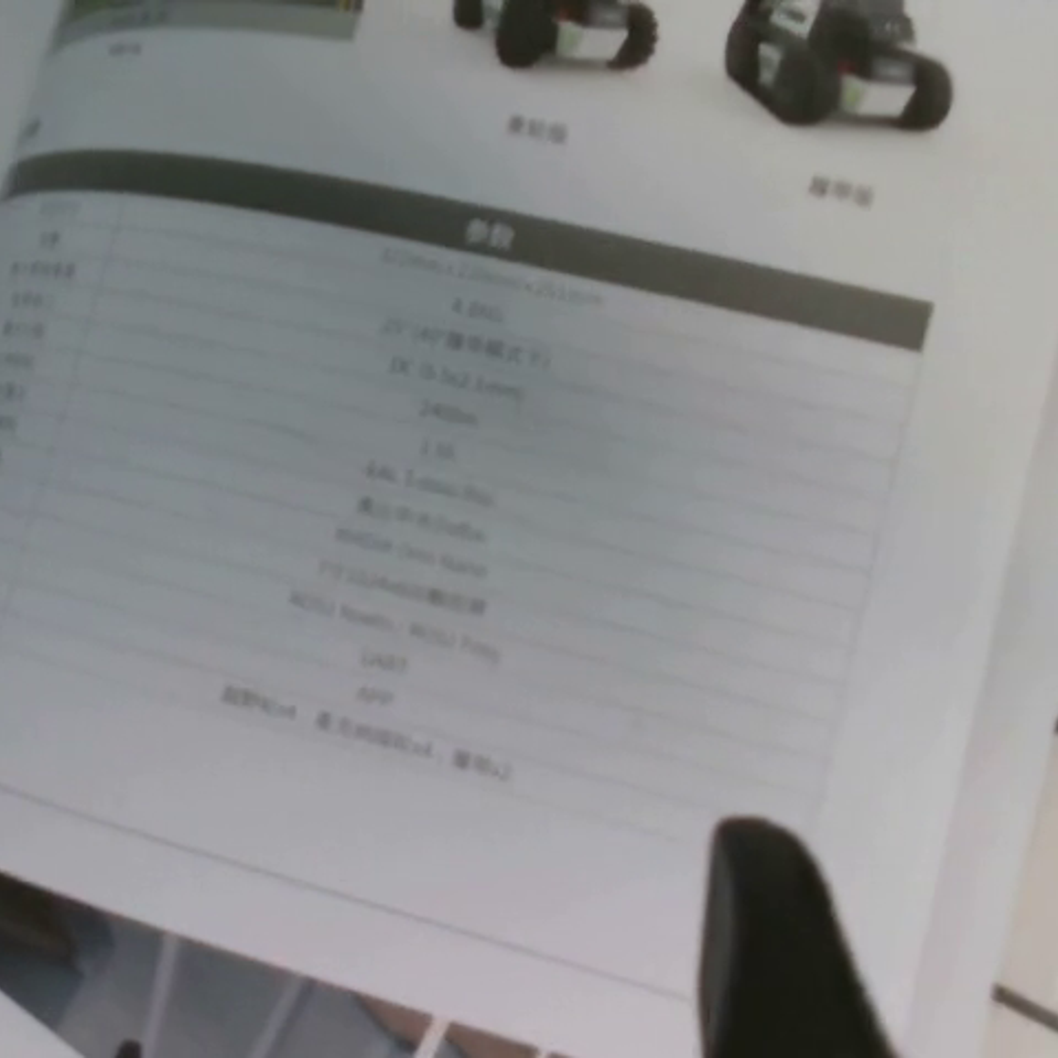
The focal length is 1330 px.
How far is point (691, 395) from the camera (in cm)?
21.5
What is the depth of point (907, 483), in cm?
21.1
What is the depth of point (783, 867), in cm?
10.4
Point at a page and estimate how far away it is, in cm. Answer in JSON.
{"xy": [468, 479], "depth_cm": 21.7}
